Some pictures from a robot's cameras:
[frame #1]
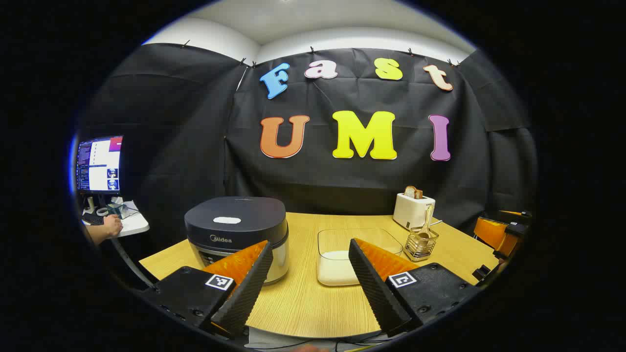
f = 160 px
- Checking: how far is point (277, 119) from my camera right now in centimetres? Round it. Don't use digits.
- eighty-seven centimetres
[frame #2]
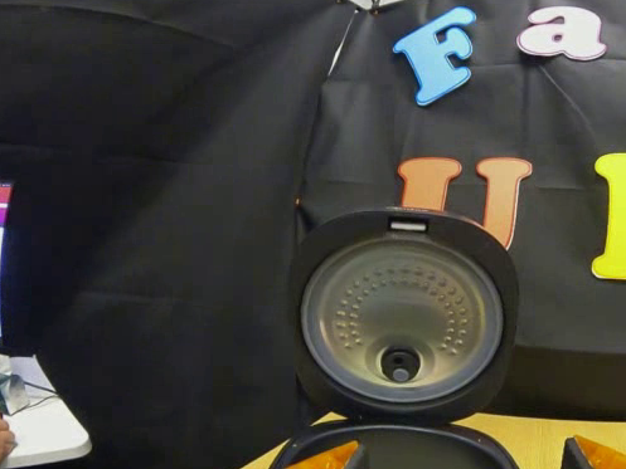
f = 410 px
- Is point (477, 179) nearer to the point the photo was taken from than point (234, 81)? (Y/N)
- Y
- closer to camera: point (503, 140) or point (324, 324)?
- point (324, 324)
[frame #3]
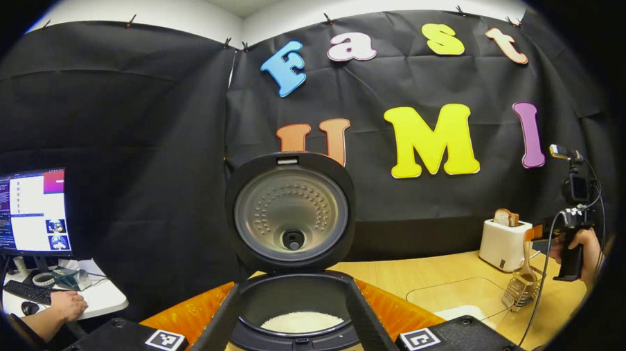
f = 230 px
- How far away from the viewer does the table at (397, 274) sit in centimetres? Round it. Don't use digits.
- sixty centimetres
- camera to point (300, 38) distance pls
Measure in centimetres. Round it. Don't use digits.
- ninety-three centimetres
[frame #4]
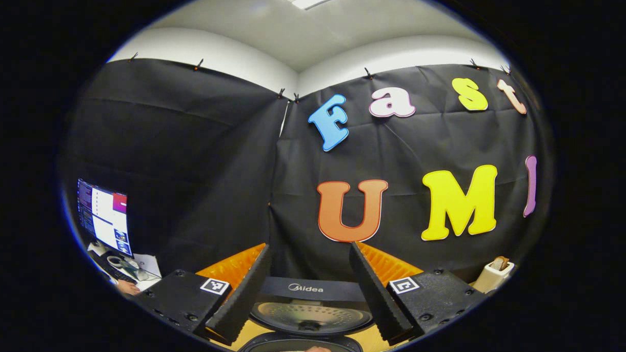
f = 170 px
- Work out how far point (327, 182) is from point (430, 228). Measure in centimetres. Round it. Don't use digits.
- forty-nine centimetres
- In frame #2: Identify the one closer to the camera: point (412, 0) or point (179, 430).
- point (179, 430)
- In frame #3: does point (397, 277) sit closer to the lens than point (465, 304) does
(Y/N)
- N
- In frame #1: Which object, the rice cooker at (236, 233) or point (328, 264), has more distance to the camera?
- point (328, 264)
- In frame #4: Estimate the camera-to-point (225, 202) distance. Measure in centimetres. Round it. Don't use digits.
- sixty-seven centimetres
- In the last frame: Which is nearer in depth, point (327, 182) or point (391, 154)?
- point (391, 154)
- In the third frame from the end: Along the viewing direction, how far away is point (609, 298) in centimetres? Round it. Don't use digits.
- fifty-eight centimetres
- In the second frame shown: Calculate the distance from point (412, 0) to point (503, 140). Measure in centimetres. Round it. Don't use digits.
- sixty-eight centimetres
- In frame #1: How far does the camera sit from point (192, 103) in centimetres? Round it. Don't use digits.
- sixty-five centimetres
